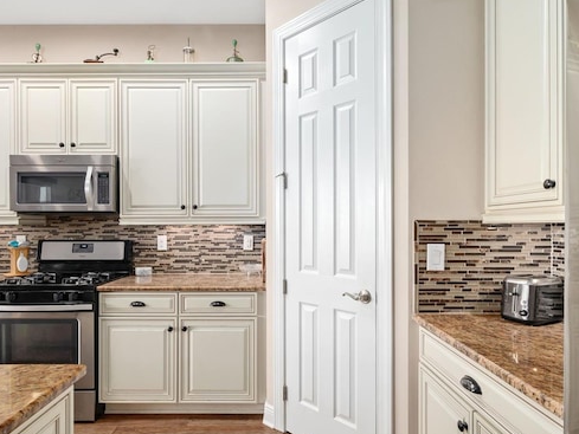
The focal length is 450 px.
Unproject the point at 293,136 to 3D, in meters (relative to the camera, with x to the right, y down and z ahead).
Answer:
(0.02, -0.48, 2.74)

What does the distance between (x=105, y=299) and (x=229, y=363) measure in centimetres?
93

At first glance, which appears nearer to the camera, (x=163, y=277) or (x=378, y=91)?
(x=378, y=91)

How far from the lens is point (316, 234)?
258 centimetres

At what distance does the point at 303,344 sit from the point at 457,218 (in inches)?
46.2

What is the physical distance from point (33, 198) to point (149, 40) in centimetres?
154

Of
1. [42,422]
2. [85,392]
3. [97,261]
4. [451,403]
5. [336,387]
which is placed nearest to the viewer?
[42,422]

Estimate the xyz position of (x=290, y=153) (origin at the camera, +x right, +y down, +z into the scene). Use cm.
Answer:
(1, -38, 276)

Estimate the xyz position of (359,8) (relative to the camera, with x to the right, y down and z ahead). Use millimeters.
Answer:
(352, -1052, 2341)

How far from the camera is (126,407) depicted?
305 cm

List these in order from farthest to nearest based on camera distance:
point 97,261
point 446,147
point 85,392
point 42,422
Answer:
point 97,261 > point 85,392 > point 446,147 > point 42,422

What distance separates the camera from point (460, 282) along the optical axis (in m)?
2.00

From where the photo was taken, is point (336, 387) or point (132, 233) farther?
point (132, 233)

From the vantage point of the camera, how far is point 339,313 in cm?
242

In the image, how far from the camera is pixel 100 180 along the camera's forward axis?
3.27m

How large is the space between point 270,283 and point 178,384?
0.95 metres

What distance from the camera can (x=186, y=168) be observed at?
335 cm

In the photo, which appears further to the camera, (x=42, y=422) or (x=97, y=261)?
(x=97, y=261)

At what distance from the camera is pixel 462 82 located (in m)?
2.04

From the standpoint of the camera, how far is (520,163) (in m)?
1.73

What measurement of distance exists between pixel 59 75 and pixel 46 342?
1936 mm

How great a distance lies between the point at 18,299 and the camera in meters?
2.90

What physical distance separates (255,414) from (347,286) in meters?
1.33
